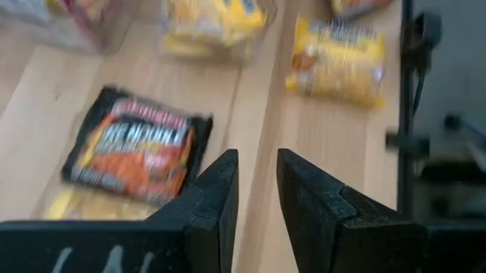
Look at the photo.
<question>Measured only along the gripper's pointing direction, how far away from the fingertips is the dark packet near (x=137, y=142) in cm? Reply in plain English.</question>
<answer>Still 20.0 cm.</answer>
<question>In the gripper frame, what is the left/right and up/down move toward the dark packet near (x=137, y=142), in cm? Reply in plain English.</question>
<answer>Aligning the claw with the dark packet near (x=137, y=142) in the gripper's own frame takes 12.1 cm to the left and 8.4 cm down.</answer>
